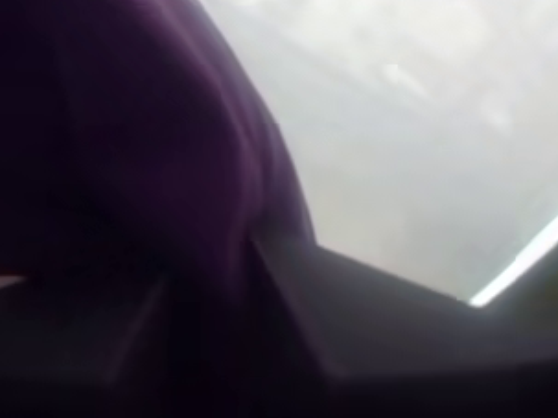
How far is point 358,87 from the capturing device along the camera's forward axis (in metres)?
0.638

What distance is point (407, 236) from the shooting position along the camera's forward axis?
0.759 m

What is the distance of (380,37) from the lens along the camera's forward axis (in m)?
0.602

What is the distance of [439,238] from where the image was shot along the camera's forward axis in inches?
30.02

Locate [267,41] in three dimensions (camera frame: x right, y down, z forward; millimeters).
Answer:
(-10, -164, 607)

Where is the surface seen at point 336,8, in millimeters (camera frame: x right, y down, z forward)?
(57, -191, 584)

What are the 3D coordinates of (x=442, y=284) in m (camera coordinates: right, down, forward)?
(0.214, 0.104, 0.811)

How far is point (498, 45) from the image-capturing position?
0.603 meters

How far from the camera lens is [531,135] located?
66.9cm

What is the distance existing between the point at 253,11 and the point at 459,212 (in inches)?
13.53

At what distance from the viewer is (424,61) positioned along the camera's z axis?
617mm

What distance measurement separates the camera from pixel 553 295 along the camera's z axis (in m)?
0.766

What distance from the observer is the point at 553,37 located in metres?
0.596

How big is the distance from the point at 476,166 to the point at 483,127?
0.050 meters
